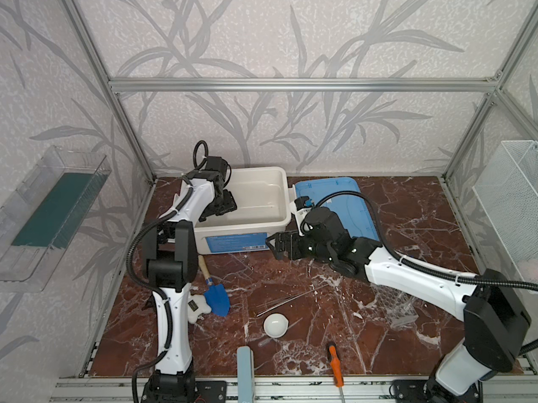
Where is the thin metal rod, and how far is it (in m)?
(316, 286), 0.942 m
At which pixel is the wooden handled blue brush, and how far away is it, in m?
(216, 295), 0.918 m
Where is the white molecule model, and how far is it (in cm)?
(196, 305), 86.2 cm
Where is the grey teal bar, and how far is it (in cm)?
(245, 355), 76.3 cm
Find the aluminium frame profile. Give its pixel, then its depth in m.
(115, 86), 0.955 m
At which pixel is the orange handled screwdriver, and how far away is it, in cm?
(333, 349), 80.5 cm
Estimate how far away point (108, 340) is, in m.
0.845
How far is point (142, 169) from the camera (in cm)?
118.9
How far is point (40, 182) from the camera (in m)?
0.725
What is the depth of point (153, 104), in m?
1.036
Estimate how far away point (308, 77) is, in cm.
97.8
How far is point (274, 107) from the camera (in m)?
1.056
